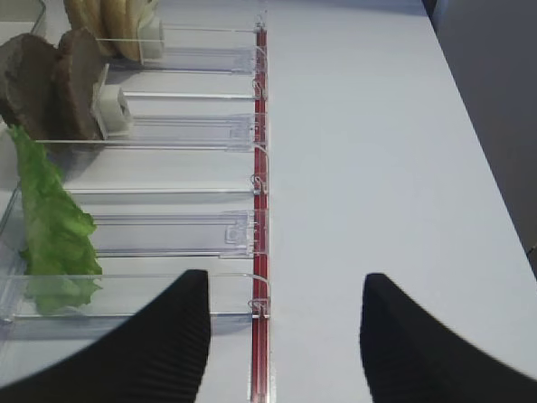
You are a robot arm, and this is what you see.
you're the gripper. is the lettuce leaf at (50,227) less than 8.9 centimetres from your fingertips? no
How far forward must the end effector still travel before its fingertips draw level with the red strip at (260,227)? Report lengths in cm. roughly 20.5 centimetres
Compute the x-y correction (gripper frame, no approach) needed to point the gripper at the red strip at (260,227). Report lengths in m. left 0.022 metres, then down 0.074 metres
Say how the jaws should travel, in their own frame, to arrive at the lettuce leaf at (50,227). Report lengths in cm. left 13.6 centimetres, then down 3.8 centimetres, then forward 12.6 centimetres
